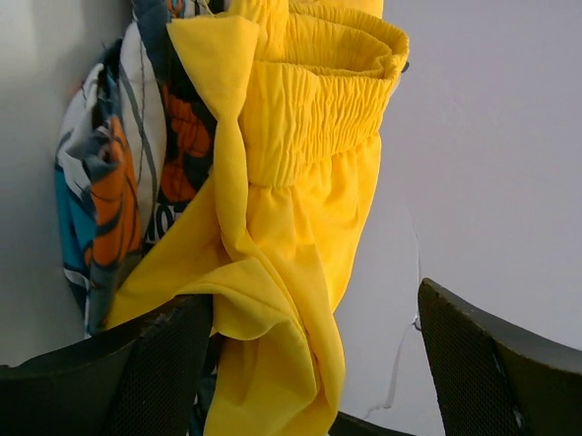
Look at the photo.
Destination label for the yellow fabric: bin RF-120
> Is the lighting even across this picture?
No, the light is soft and rather dim, with the gripper parts and some of the folds falling into shadow.
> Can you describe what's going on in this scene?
A crumpled yellow piece of fabric with a gathered band lies against a bunched, multicoloured printed cloth on a plain greyish surface. Dark gripper parts reach in from the bottom of the view.
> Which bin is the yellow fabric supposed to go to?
It should go to bin RF-120.
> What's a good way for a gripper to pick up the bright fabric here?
Pinch a raised fold gently and lift slowly so it doesn't drag the cloth bunched beside it.
> Distance of the point located at 108,197 from the gripper fingertips? Use inches. No need to be exact. Return JSON.
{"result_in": 3}
